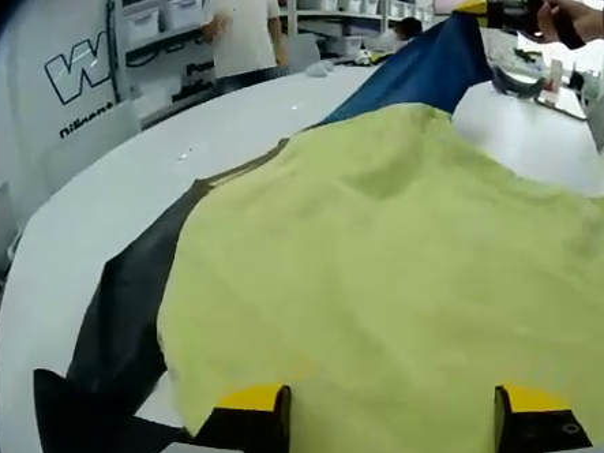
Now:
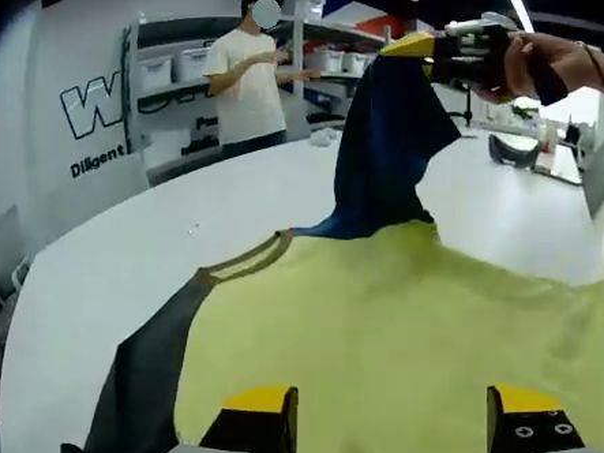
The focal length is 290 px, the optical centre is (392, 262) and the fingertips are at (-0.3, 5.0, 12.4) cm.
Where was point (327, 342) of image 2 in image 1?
[331, 232]
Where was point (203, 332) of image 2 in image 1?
[196, 234]
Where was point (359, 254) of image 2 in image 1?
[365, 154]
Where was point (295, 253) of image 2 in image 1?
[296, 153]
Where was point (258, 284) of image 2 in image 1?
[256, 187]
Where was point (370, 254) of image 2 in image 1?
[377, 153]
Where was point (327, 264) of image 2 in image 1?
[332, 162]
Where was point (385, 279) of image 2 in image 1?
[394, 175]
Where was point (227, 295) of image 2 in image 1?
[221, 199]
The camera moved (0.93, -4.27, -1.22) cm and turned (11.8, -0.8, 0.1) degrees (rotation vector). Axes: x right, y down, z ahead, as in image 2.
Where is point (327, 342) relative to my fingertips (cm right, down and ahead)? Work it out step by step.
Match in image 1: (331, 232)
Lens distortion: too large to triangulate
Depth by eye: about 21.8 cm
Right of the camera: about -5.1 cm
Down from the camera: about 6.3 cm
From the fingertips = (right, down, depth) - fingertips = (-5.1, 6.3, 21.8) - (-0.3, 5.0, 12.4) = (-4.8, 1.3, 9.4) cm
Between the fingers? no
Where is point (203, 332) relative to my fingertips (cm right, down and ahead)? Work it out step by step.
Match in image 1: (196, 234)
Lens distortion: too large to triangulate
Depth by eye: about 21.4 cm
Right of the camera: about -16.9 cm
Down from the camera: about 6.3 cm
From the fingertips = (right, down, depth) - fingertips = (-16.9, 6.3, 21.4) - (-0.3, 5.0, 12.4) = (-16.6, 1.3, 9.0) cm
Between the fingers? no
